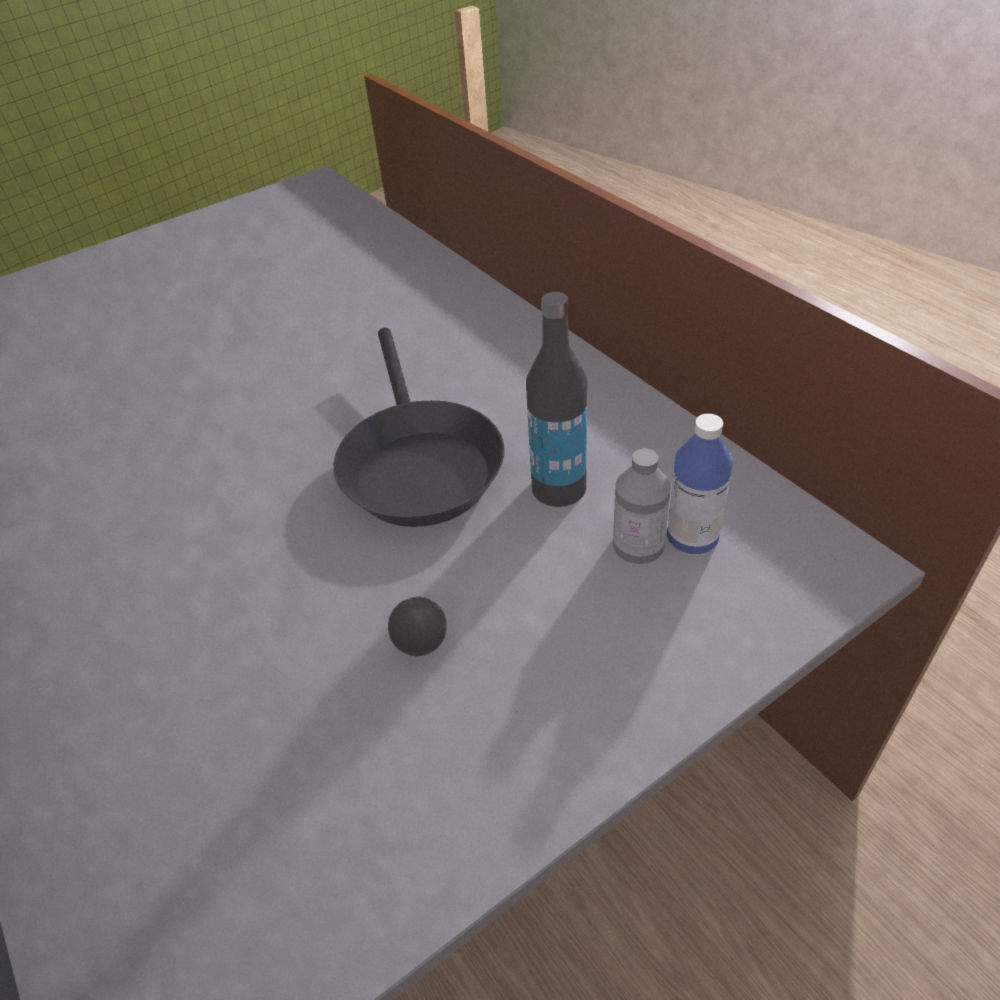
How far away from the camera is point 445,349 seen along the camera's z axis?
1404 mm

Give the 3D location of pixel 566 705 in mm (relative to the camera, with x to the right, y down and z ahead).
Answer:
(73, 227, 913)

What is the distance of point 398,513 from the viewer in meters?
1.13

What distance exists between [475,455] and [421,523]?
156mm

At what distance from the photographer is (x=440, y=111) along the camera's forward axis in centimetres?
172.3

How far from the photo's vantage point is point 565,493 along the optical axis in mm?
1109

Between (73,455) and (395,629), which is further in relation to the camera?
(73,455)

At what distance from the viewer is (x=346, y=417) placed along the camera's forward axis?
4.243 ft

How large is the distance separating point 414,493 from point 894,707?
0.89 m

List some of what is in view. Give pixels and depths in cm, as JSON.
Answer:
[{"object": "ball", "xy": [417, 626], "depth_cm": 92.6}]

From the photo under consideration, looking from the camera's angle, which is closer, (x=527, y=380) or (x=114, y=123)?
(x=527, y=380)

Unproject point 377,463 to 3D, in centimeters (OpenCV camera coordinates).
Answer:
(-17.9, -5.3, 120.7)

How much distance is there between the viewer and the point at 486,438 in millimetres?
1198

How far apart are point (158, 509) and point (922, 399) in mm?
1045

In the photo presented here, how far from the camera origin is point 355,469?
1189 mm

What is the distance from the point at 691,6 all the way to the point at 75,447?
2886mm

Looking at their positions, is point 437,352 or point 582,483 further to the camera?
point 437,352

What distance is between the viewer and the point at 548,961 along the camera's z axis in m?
1.46
